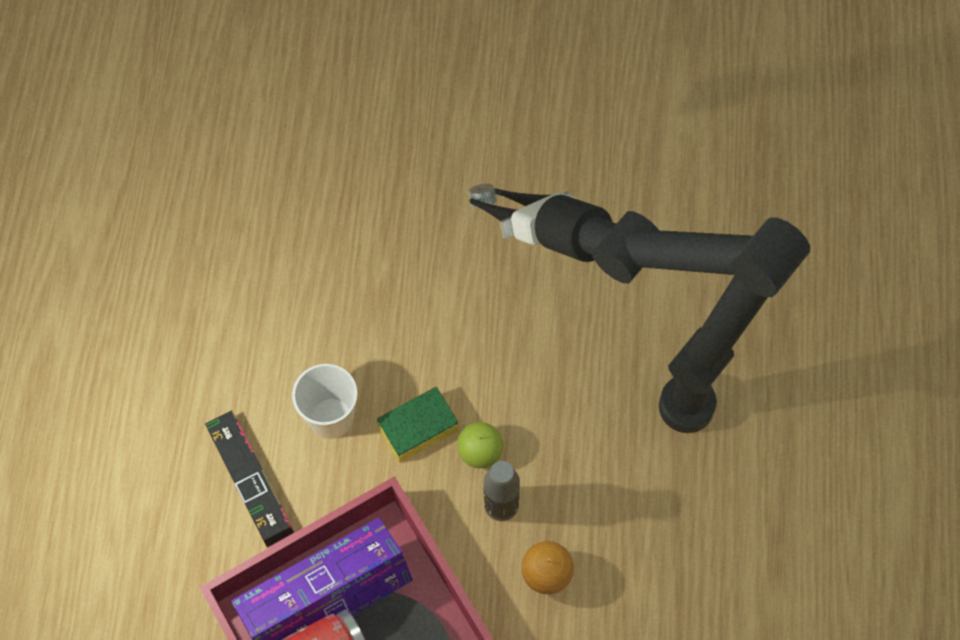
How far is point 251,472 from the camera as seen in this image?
90.05 inches

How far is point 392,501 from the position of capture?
2.302 metres

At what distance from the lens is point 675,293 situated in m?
2.430

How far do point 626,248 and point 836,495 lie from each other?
1.860ft

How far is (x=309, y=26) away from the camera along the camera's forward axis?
2.615m

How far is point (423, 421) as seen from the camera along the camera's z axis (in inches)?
91.12

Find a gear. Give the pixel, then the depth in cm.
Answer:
(483, 193), 224.2 cm

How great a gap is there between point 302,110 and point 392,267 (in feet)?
1.006

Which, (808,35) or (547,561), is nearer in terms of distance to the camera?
(547,561)

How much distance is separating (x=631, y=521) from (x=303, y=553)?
1.506 feet

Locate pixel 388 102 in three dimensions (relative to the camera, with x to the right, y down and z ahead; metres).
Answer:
(-0.143, -0.339, 2.560)

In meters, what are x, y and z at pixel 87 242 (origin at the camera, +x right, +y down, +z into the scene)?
(-0.591, -0.117, 2.469)

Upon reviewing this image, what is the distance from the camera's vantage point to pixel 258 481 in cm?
228.2

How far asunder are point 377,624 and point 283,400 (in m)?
0.358

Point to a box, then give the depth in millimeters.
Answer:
[326, 584], 2164 millimeters

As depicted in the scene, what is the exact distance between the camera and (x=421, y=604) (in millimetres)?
2224

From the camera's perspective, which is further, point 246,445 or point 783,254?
point 246,445

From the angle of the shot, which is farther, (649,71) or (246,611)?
(649,71)

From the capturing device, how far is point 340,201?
2.493 metres
